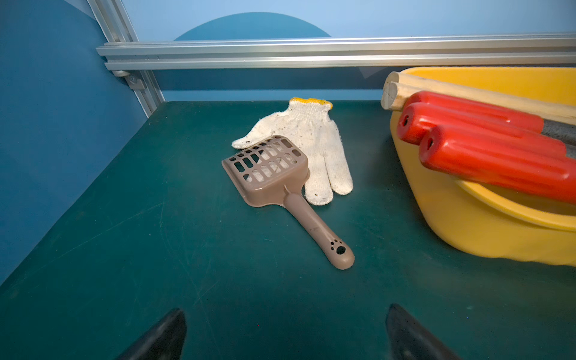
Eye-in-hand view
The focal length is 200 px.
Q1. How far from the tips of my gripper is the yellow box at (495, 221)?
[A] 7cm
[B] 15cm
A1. B

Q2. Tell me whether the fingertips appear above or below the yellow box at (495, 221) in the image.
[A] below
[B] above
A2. A

